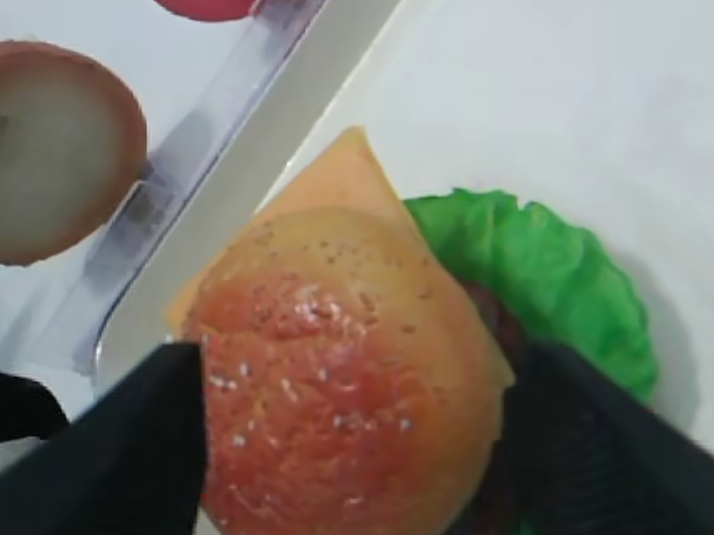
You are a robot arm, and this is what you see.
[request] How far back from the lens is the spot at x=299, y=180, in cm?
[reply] 23.1 cm
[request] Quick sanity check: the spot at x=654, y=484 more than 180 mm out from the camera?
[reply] no
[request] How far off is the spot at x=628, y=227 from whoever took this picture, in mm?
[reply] 237 mm
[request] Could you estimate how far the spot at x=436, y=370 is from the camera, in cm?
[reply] 15.7 cm
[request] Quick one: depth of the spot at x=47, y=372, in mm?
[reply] 357 mm
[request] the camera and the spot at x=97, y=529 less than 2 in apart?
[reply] no
